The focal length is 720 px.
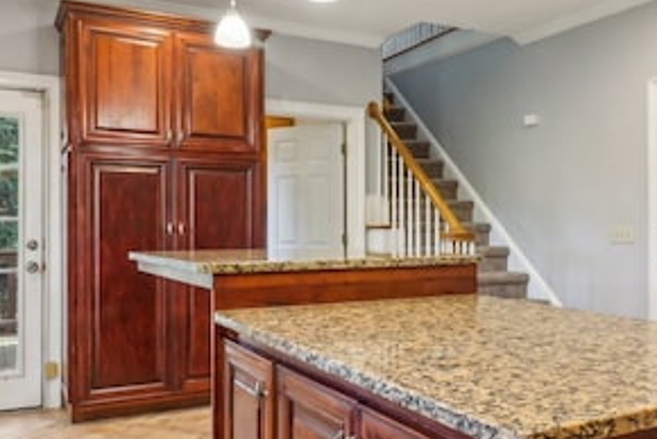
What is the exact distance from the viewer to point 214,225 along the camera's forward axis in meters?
4.53

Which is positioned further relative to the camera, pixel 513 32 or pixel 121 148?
pixel 513 32

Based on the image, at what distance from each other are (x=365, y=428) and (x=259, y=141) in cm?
354

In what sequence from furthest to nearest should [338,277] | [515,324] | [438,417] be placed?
[338,277], [515,324], [438,417]

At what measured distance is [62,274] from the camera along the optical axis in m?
4.59

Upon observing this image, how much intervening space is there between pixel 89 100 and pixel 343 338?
3142mm

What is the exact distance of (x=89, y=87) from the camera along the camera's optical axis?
423 cm

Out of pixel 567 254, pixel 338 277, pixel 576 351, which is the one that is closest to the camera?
pixel 576 351

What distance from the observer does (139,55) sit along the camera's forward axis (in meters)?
4.37

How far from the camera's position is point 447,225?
5137 mm

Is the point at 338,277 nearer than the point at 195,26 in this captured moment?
Yes

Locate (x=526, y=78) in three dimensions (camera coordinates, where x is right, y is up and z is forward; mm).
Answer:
(1535, 1083, 5481)

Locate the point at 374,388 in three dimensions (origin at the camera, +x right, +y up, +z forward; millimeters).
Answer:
(78, -273, 1155)

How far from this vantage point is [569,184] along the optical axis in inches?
198

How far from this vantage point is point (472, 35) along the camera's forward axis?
6039 mm

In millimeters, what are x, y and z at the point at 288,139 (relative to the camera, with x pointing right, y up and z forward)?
(-289, 624, 5766)

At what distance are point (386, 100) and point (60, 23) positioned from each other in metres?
3.42

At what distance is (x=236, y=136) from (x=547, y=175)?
2.29m

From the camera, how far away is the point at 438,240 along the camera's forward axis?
16.6 feet

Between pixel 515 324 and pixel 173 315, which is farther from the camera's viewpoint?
pixel 173 315

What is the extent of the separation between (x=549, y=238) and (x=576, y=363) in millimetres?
4183

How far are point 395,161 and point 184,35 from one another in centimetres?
187

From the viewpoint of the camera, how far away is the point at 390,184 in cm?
559
